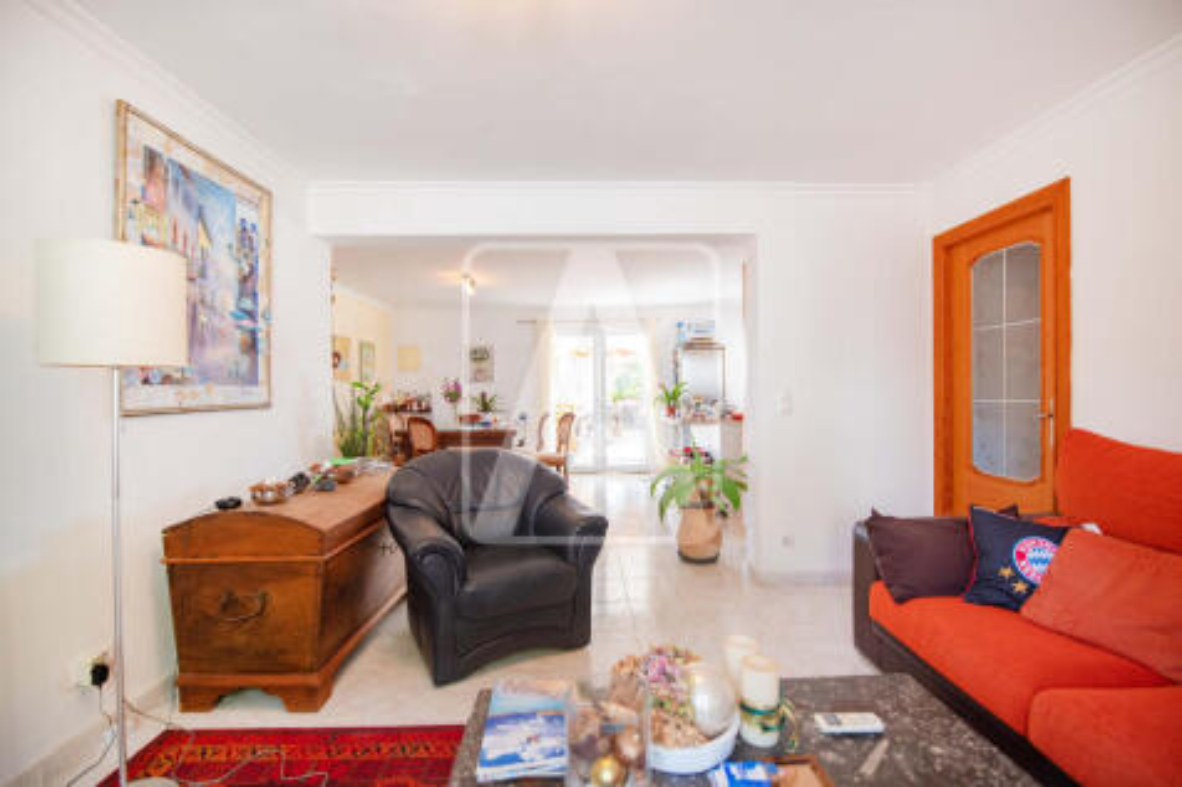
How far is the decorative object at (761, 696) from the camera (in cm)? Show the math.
Endpoints: (759, 654), (763, 749)
Physical size ≈ 21.2 cm
Size in pixels = √((763 − 759)² + (749 − 654)²) = 95 px
Focal length ≈ 490 px
Distance from the camera = focal length × physical size ÷ size in pixels = 490 × 21.2 ÷ 95 = 109.3 cm
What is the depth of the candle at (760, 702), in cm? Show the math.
Endpoints: (759, 655), (761, 748)
Physical size ≈ 20.8 cm
Size in pixels = √((761 − 759)² + (748 − 655)²) = 93 px
Distance from the camera = focal length × physical size ÷ size in pixels = 490 × 20.8 ÷ 93 = 109.6 cm
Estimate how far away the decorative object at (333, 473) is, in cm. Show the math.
Endpoints: (310, 479), (360, 468)
Physical size ≈ 25.6 cm
Size in pixels = √((360 − 310)² + (479 − 468)²) = 51 px
Distance from the camera = focal length × physical size ÷ size in pixels = 490 × 25.6 ÷ 51 = 246.0 cm
